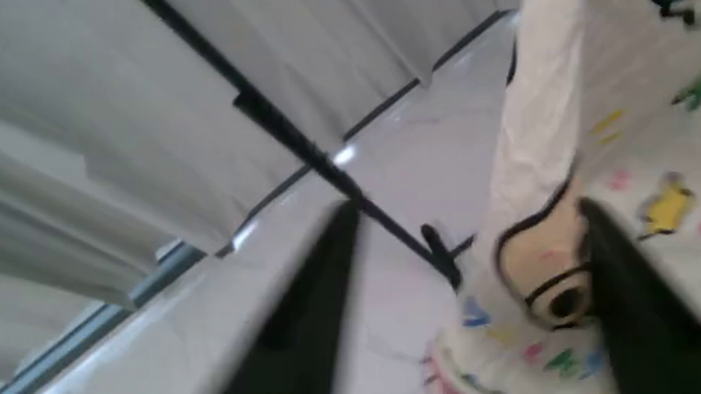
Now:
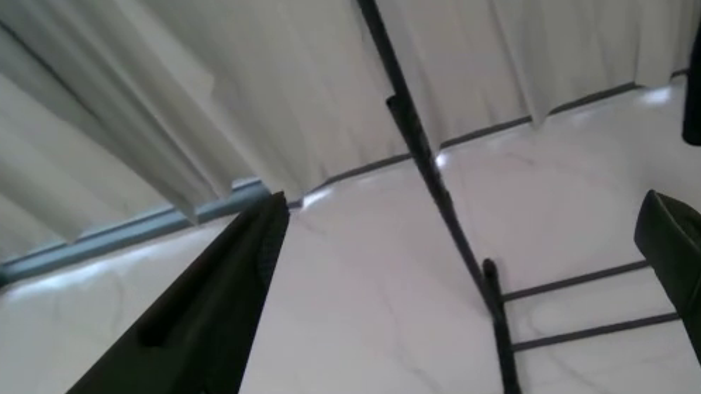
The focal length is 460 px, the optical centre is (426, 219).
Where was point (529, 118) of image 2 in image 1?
[417, 80]
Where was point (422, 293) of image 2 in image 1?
[378, 282]
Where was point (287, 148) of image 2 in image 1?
[194, 198]
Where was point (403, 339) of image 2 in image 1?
[375, 332]
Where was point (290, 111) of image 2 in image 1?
[181, 161]
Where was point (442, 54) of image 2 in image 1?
[307, 49]
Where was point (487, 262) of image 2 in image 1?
[425, 228]
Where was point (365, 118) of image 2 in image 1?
[259, 140]
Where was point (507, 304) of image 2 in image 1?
[457, 259]
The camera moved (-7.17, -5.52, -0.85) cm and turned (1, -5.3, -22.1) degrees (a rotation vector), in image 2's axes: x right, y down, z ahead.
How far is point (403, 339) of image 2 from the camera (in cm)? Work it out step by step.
In image 1: (375, 332)
Lens distortion: small
With the camera's turn undone = (375, 332) rotated by (-1, 5.3, 22.1) degrees = (377, 320)
Shift in x = 377 - 403 = -26 px
Pixels from centre = 377 - 426 = -49 px
Depth = (focal length * move right - pixels from centre * move ahead) / shift = (460 * (-7.17) - (-49) * (-0.85)) / (-26) = (-3298.2 - 41.65) / (-26) = -3339.85 / (-26) = 128.5 cm
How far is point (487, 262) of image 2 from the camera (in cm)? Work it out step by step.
In image 1: (425, 228)
Lens distortion: small
With the camera's turn undone = (425, 228) rotated by (-1, 5.3, 22.1) degrees = (462, 243)
Shift in x = 462 - 487 = -25 px
Pixels from centre = 462 - 426 = 36 px
Depth = (focal length * move right - pixels from centre * move ahead) / shift = (460 * (-7.17) - 36 * (-0.85)) / (-25) = (-3298.2 - (-30.6)) / (-25) = -3267.6 / (-25) = 130.7 cm
